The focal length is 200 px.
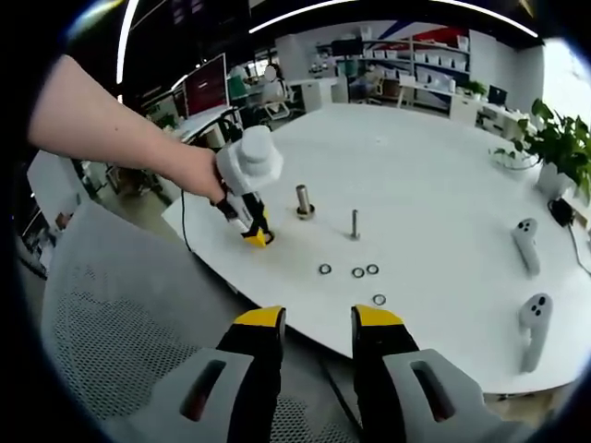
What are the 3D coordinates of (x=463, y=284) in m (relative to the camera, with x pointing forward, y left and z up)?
(0.224, -0.238, -0.100)

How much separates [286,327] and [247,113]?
285.9cm

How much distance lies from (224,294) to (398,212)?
1.148 ft

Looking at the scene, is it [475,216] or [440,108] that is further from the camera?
[440,108]

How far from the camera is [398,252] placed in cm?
29.2

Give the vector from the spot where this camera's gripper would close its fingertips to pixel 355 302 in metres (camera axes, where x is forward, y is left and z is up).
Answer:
(0.121, -0.050, -0.057)

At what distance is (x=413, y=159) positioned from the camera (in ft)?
1.603

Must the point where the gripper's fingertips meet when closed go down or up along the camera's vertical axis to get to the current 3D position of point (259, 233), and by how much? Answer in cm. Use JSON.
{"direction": "up", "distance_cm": 3.4}

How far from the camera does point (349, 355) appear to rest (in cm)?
19.6

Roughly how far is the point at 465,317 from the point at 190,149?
44.0cm

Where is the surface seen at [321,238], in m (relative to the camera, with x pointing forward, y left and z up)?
(0.340, -0.020, -0.031)

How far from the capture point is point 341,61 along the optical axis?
3207 mm

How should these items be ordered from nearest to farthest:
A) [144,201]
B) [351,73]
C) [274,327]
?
[274,327], [144,201], [351,73]

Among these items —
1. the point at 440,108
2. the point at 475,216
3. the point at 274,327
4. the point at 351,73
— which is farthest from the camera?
the point at 440,108

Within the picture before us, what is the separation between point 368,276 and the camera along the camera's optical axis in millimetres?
274

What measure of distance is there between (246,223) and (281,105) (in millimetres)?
2669

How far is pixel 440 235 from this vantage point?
297mm

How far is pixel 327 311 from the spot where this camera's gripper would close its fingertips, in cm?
13.7

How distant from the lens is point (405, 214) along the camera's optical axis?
0.347 m

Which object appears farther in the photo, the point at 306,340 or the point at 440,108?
the point at 440,108

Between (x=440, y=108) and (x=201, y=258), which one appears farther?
(x=440, y=108)

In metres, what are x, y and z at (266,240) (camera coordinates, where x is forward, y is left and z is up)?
(0.354, 0.081, -0.036)

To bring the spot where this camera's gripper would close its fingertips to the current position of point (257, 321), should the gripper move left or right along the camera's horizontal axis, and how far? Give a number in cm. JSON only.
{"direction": "left", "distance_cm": 3.8}

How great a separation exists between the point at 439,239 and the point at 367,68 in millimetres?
5272

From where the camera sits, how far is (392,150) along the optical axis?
535mm

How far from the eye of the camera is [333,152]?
0.566 metres

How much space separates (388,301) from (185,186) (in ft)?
1.020
